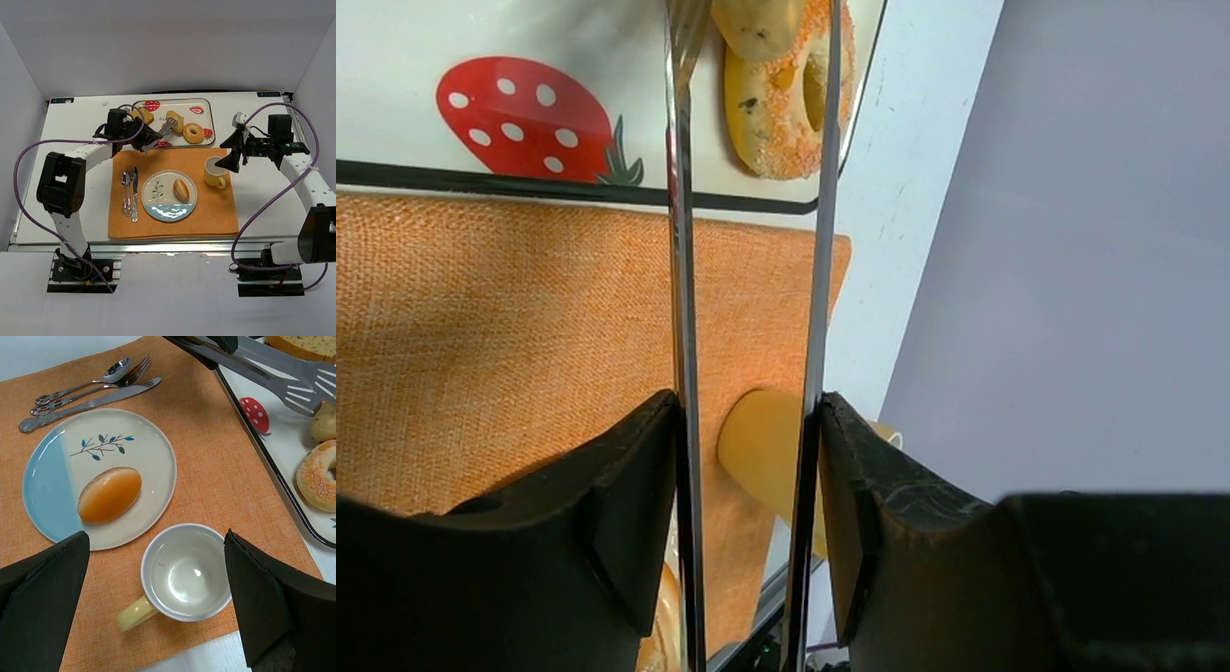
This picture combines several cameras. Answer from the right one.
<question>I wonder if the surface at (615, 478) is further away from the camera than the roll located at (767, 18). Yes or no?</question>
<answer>No</answer>
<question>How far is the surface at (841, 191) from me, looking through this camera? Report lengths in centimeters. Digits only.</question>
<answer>41.7</answer>
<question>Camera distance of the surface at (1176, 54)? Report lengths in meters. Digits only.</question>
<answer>0.607</answer>
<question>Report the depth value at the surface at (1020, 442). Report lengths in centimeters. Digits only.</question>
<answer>73.6</answer>
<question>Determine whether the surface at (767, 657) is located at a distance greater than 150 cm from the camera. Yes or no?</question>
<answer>No</answer>
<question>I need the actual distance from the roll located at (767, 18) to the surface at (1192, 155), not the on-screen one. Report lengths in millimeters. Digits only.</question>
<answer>606</answer>
